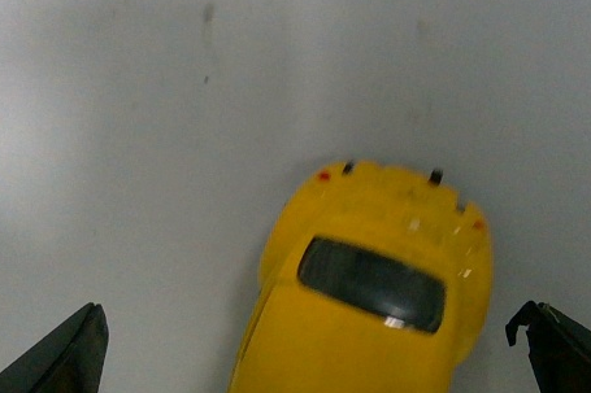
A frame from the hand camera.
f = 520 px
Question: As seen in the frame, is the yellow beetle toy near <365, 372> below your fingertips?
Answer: yes

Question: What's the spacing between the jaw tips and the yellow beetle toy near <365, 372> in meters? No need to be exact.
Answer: 0.02

